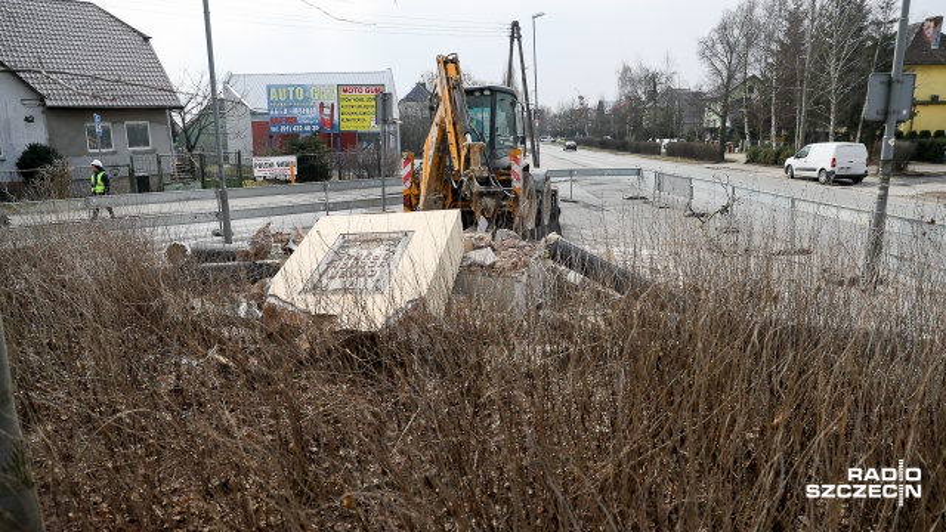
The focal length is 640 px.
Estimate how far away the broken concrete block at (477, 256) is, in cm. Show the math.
Edges: (462, 263), (497, 257)
Actual span ≈ 33.9 cm
Span in pixels = sqrt((497 - 462)^2 + (263 - 257)^2) = 36 px
Depth = focal length * actual span / span in pixels = 640 * 33.9 / 36 = 602.7 cm
